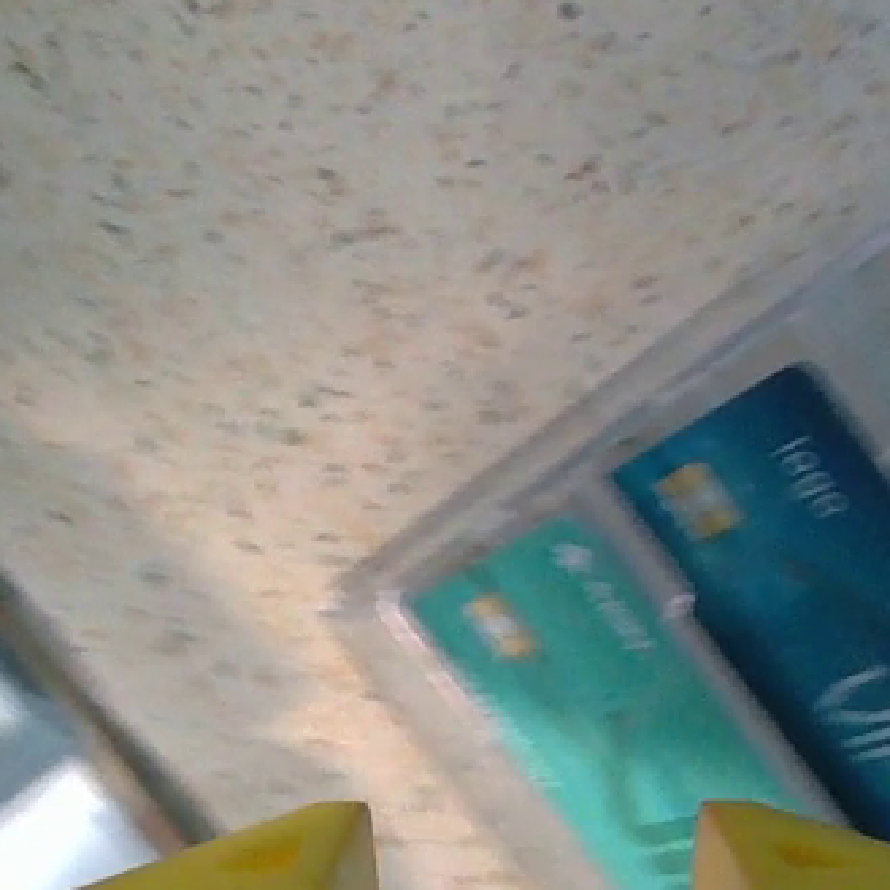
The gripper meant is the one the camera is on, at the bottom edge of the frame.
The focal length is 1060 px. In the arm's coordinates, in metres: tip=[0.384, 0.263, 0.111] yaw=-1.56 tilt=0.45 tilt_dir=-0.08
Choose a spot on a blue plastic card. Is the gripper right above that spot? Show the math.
Blue plastic card: pixel (829, 599)
Where the gripper would land: (511, 682)
Gap right in the image ~ 0.043 m
Gap up in the image ~ 0.015 m
Image right, in the arm's axes = (cos(yaw), sin(yaw)) = (cos(-1.56), sin(-1.56)) = (0.011, -1.000)
Image up, in the arm's axes = (-sin(yaw), cos(yaw)) = (1.000, 0.011)
Move = gap right * image right + gap up * image up = 0.043 * (0.011, -1.000) + 0.015 * (1.000, 0.011) = (0.015, -0.043) m
Goal = tip + move = (0.384, 0.263) + (0.015, -0.043) = (0.399, 0.220) m
Length of the move = sqrt(0.015**2 + (-0.043)**2) = 0.046 m
Lined up (within 0.02 m)? 0.046 >= 0.02, so no
